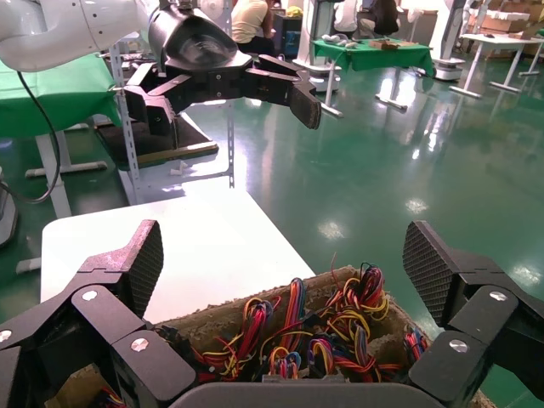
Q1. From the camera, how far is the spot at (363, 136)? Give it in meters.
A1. Seen from the camera, the spot at (363, 136) lies at a depth of 3.29 metres.

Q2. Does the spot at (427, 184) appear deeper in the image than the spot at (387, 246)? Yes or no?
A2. yes

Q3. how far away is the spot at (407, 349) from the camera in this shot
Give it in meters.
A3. The spot at (407, 349) sits 0.37 metres from the camera.

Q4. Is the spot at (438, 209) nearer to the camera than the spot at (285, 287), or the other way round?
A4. When the spot at (285, 287) and the spot at (438, 209) are compared by distance to the camera, the closer is the spot at (285, 287).

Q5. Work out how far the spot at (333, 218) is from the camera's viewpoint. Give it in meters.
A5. In this image, the depth of the spot at (333, 218) is roughly 2.23 metres.

